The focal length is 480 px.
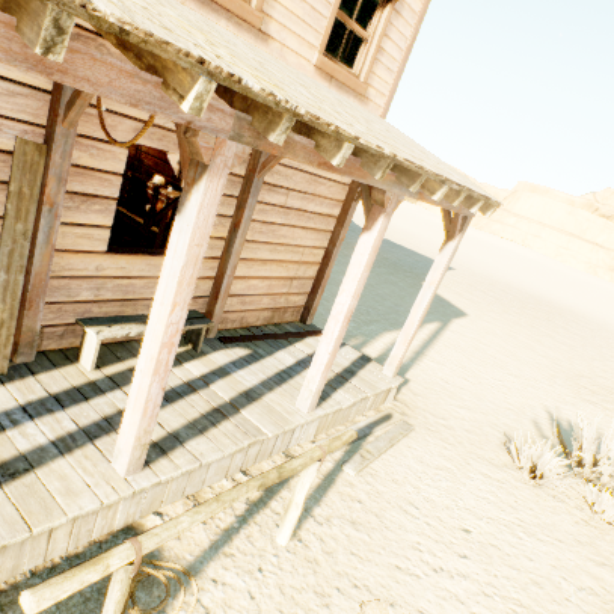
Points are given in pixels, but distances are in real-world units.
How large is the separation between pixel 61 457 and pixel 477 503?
478 centimetres

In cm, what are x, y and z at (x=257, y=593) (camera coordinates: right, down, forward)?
(-39, 219, 361)

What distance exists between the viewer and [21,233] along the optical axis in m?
3.97

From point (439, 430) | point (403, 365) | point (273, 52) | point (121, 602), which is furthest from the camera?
point (403, 365)

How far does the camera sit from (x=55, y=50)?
1798mm

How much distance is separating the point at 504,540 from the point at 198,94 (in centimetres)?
549

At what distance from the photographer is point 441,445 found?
702 centimetres

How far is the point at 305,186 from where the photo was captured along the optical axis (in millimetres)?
6970

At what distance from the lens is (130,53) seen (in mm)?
2537

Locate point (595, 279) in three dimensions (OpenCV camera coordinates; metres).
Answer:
(41.02, -3.75, 71.80)

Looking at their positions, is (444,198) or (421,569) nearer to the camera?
(421,569)

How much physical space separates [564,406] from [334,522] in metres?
8.25

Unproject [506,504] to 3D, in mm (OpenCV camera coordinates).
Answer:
(2484, 2495, 6156)

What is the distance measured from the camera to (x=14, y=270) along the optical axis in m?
4.02

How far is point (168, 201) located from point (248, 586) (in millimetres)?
5950

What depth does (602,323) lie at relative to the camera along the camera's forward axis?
28105mm

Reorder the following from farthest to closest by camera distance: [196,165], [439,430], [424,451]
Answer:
[439,430] > [424,451] > [196,165]

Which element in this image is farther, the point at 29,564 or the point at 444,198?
the point at 444,198

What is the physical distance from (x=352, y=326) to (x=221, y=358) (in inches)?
205

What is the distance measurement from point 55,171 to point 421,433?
228 inches

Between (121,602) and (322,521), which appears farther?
(322,521)

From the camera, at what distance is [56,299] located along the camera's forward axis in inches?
184

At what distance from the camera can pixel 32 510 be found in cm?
305
